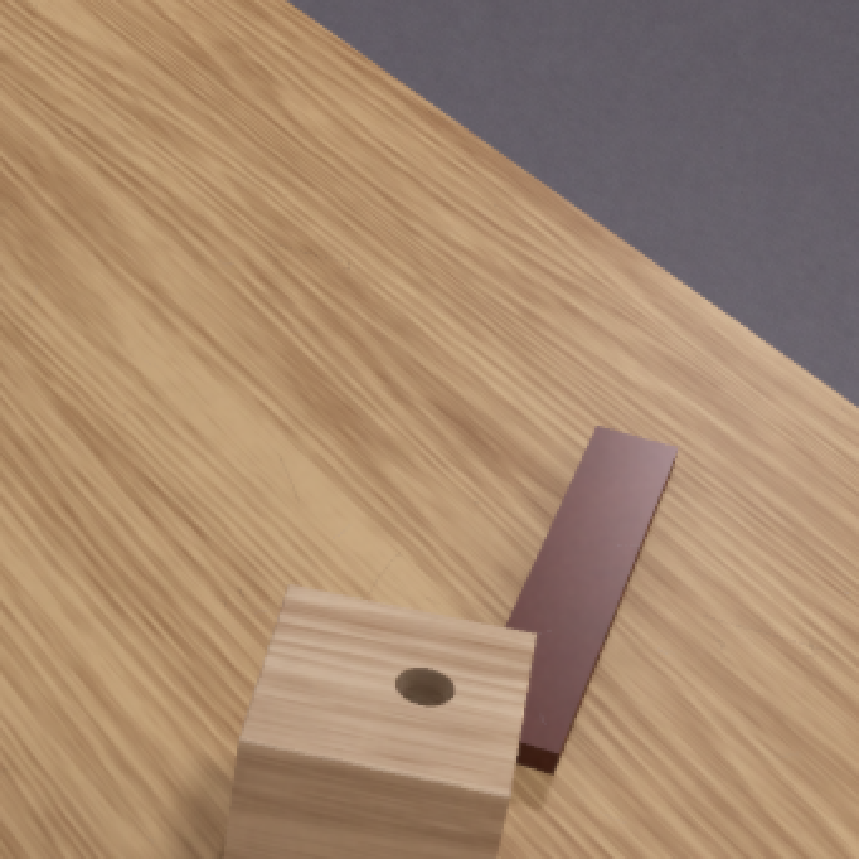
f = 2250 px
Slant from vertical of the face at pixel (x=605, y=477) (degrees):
90 degrees
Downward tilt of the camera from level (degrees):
32 degrees
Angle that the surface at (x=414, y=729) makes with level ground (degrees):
0 degrees
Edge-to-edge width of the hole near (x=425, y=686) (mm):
16 millimetres
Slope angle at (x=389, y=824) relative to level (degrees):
90 degrees
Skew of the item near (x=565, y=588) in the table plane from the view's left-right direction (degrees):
74 degrees
